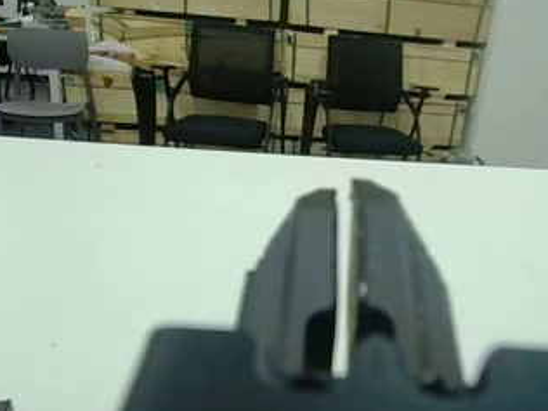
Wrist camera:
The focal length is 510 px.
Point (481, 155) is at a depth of 235 centimeters.
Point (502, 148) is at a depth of 233 centimeters.
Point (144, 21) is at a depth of 230 centimeters.
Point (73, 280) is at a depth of 37 centimeters.
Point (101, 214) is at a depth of 47 centimeters.
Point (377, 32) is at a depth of 230 centimeters.
